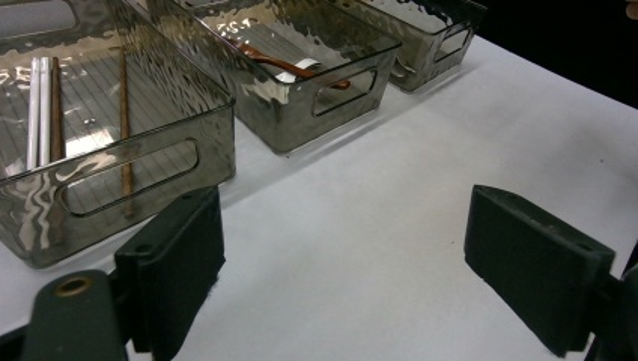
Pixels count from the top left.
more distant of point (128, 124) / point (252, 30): point (252, 30)
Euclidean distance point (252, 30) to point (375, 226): 34.5 centimetres
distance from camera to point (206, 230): 8.5 centimetres
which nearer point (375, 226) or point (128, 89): point (375, 226)
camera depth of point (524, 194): 31.5 centimetres
